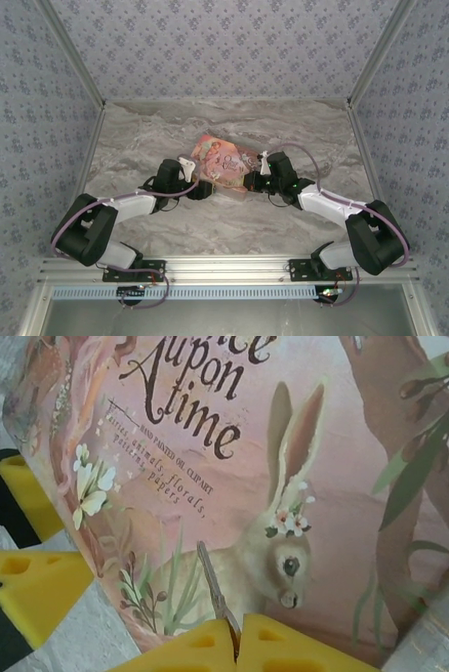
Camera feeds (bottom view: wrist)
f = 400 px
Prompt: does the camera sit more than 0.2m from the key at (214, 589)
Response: No

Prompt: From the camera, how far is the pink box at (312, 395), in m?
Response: 0.094m

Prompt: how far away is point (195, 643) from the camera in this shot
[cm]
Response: 8.1cm

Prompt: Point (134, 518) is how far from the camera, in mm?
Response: 135mm

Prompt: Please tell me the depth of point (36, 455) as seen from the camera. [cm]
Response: 18.5cm

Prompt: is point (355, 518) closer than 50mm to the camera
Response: No

